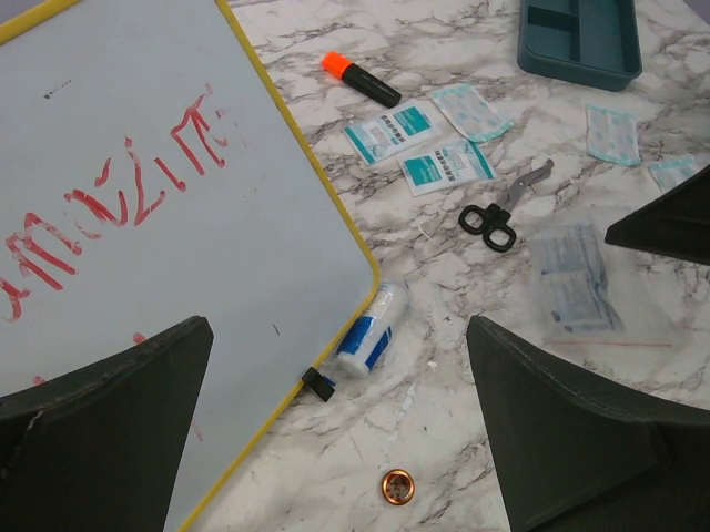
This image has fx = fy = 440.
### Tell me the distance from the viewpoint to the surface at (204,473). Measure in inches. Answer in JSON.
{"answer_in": 11.9}

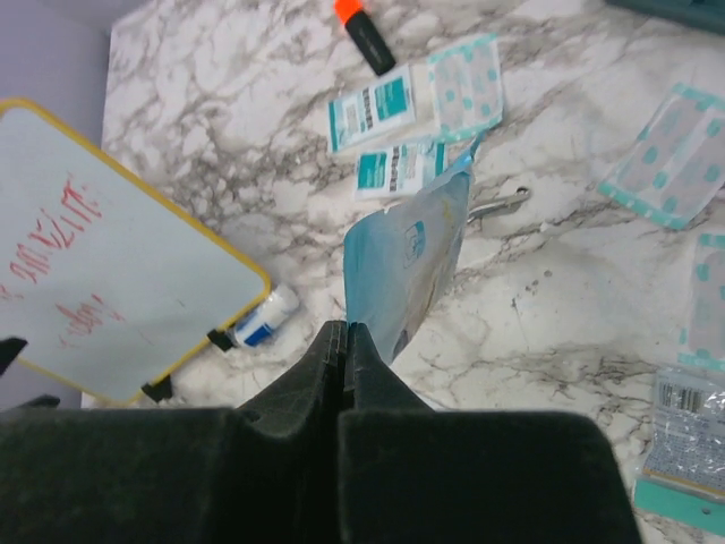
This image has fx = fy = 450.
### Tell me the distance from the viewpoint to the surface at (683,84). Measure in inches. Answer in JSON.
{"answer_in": 12.0}

